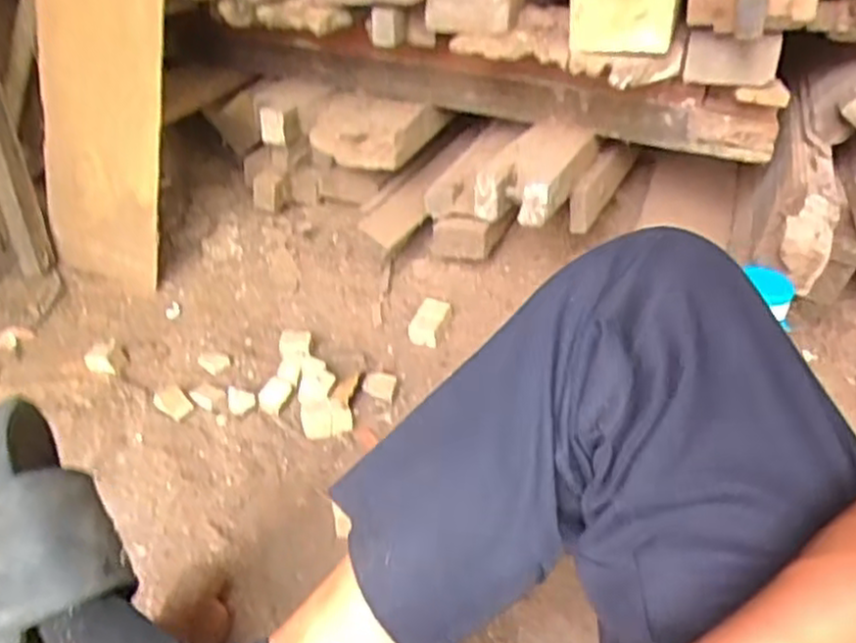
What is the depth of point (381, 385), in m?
0.955
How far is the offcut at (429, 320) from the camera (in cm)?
105.9
